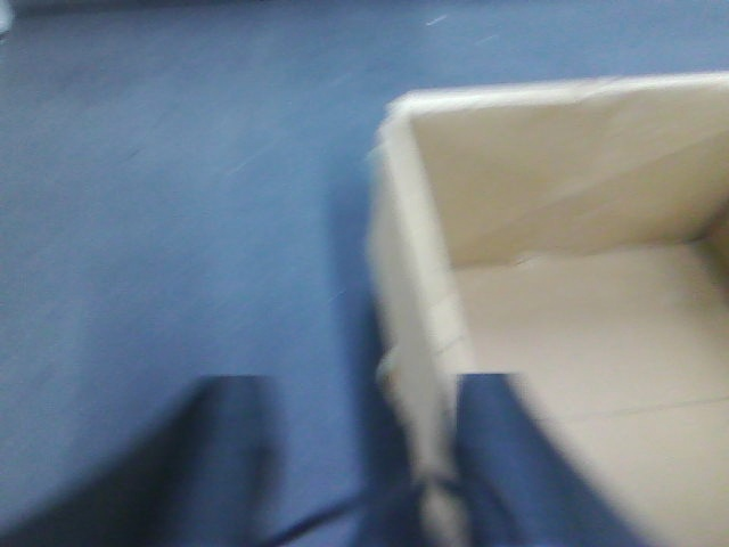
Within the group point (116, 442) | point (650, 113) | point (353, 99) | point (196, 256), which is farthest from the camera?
point (353, 99)

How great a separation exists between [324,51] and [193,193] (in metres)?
0.286

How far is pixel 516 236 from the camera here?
19.16 inches

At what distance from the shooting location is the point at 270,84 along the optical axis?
0.711 m

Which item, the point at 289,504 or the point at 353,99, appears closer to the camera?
the point at 289,504

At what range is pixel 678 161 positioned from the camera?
17.29 inches

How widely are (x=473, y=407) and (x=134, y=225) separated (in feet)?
1.787

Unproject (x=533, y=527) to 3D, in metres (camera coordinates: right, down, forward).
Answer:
(0.022, 0.033, 0.067)

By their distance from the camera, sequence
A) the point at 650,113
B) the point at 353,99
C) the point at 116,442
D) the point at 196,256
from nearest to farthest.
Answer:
the point at 650,113 < the point at 116,442 < the point at 196,256 < the point at 353,99

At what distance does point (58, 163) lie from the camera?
2.065 feet

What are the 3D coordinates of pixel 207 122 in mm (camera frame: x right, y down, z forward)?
(-171, -149, 669)

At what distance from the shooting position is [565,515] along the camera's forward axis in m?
0.069

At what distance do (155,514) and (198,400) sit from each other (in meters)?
0.026

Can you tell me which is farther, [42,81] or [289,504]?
[42,81]

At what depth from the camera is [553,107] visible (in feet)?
1.237

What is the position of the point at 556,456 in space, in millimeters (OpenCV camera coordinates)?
(30, 31, 84)

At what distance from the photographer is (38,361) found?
0.489m

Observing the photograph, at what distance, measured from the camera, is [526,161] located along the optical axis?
0.414 meters

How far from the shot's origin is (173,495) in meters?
0.076

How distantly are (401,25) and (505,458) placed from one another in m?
0.774

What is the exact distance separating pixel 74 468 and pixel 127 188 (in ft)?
0.960

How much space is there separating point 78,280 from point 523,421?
0.531 m
